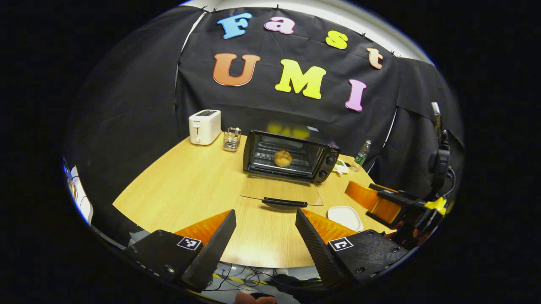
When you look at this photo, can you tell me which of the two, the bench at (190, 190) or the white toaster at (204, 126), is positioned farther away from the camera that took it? The white toaster, I'd say.
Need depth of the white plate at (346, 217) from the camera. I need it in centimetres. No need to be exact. About 37 centimetres.
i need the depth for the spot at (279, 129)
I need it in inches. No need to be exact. It's 19 inches away.
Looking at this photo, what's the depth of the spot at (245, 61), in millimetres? The depth is 682 millimetres.
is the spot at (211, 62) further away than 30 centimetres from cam Yes.
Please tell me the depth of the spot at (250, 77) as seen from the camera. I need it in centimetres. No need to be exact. 75 centimetres or so.
